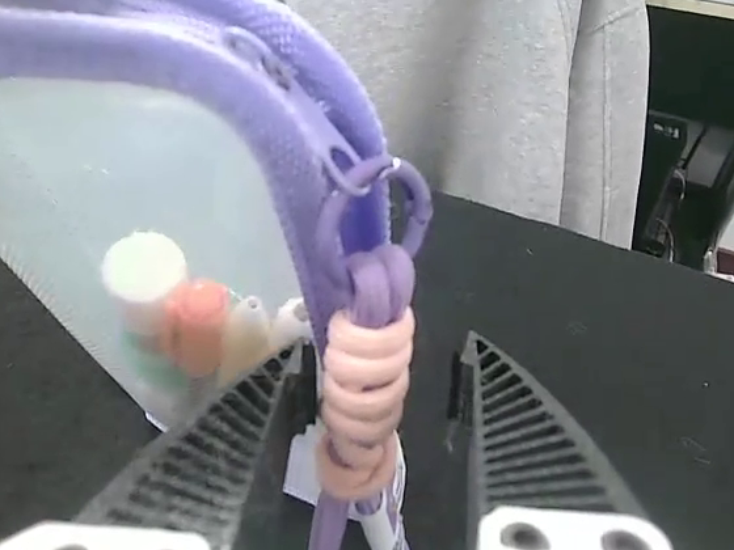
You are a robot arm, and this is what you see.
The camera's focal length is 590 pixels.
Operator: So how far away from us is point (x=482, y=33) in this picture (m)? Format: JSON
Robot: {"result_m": 0.443}
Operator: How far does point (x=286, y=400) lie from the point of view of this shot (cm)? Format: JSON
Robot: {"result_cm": 11.3}
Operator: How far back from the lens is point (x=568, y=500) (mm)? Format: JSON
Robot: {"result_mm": 86}
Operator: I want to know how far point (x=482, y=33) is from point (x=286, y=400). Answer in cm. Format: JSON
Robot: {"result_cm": 40.2}
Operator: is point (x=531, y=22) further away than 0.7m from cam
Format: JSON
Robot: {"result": false}
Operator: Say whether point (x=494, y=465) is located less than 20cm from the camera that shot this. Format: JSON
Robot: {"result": true}
